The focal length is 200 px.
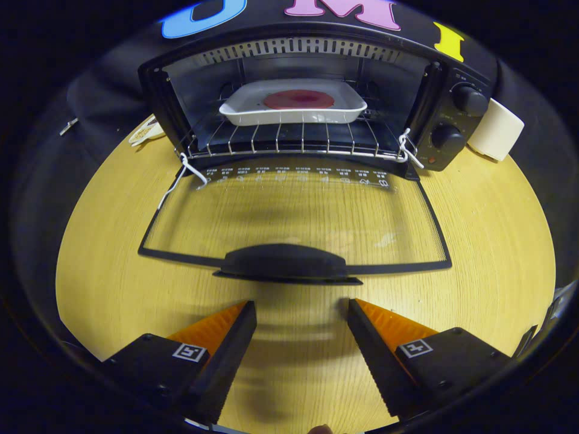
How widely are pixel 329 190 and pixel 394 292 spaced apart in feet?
0.461

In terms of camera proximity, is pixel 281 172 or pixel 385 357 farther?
pixel 281 172

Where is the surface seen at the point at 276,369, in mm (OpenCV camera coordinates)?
(-15, 151, 121)

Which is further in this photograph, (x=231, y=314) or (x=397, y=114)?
(x=397, y=114)

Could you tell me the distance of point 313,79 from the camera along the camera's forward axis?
0.775 ft

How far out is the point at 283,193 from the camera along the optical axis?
8.64 inches

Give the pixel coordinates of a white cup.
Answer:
[497, 130]

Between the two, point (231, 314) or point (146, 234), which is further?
point (146, 234)

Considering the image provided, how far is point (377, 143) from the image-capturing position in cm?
16.8

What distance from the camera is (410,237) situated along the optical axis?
178mm

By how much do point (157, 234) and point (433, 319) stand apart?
0.321 metres

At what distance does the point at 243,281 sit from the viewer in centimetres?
17.1

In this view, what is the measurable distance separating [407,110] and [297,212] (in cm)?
17.9

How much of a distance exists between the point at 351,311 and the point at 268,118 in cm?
20.7

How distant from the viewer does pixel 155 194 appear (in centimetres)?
23.9

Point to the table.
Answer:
(92, 253)

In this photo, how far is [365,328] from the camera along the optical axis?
9.6cm

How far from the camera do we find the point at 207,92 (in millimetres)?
215

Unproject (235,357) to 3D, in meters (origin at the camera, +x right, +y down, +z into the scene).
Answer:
(-0.034, 0.093, 0.084)
